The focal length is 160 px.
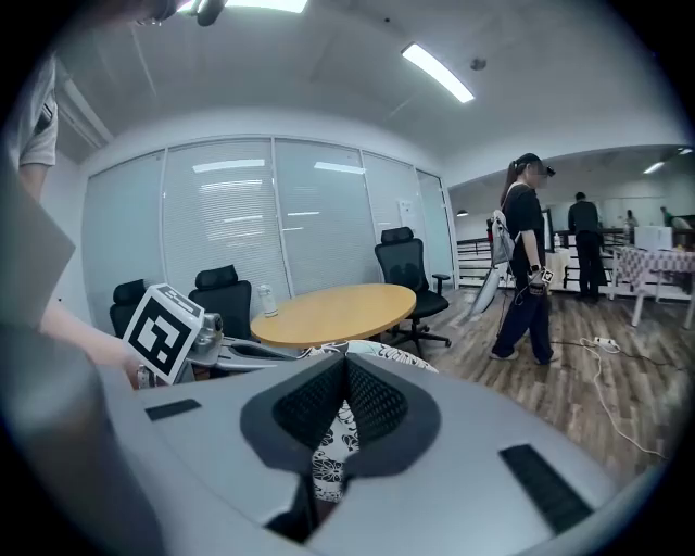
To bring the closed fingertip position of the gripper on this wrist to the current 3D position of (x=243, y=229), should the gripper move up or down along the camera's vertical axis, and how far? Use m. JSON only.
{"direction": "up", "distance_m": 0.461}

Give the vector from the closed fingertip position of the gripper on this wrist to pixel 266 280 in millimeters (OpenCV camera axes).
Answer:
(-737, -6, 1288)

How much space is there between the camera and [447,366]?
1.138m

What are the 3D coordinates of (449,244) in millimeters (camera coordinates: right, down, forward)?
(1995, -610, 2936)

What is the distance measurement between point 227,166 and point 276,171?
1.571 feet

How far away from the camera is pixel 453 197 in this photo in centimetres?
406.9

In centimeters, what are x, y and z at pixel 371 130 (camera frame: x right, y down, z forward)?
(34.6, -215.8, 196.2)

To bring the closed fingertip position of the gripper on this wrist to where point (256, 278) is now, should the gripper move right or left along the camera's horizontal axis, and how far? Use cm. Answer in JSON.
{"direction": "left", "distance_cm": 81.4}

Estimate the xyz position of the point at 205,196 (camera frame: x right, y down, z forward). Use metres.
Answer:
(-1.269, -0.707, 1.096)

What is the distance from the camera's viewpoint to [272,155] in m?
1.348

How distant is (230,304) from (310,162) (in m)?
1.597

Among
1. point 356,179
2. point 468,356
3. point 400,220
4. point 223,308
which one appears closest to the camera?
point 223,308

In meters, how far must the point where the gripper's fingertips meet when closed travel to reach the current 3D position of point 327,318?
0.669

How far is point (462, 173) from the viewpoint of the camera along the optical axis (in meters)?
2.517

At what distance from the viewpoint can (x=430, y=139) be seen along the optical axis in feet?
8.814

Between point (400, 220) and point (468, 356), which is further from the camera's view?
point (400, 220)

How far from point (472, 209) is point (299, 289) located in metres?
4.999

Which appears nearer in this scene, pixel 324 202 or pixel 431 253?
pixel 324 202

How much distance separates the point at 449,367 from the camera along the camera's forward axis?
3.675 feet

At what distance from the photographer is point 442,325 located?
180.6cm

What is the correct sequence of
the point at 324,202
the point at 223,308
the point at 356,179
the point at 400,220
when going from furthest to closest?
the point at 400,220 > the point at 356,179 > the point at 324,202 > the point at 223,308

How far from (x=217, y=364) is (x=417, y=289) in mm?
1696

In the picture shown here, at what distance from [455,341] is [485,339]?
1.041ft

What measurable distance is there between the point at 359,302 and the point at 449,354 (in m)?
1.078

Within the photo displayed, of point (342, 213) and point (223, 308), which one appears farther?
point (342, 213)

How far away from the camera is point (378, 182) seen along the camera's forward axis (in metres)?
2.003

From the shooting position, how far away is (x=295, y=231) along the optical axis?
150.7cm
